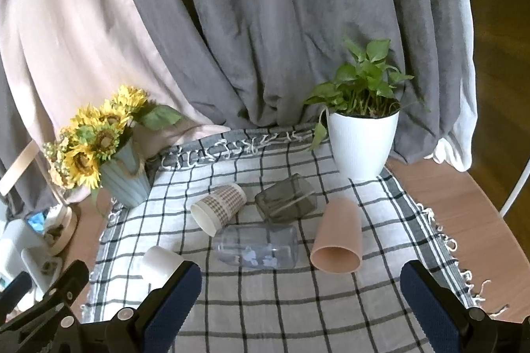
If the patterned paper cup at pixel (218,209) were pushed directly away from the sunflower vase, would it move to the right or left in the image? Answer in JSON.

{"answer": "right"}

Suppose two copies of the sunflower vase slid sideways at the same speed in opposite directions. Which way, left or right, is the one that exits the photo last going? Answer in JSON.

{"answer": "right"}

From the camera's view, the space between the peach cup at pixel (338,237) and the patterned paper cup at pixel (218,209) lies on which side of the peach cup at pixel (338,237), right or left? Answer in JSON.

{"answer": "left"}

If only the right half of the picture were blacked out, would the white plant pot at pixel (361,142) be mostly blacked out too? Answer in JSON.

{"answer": "yes"}

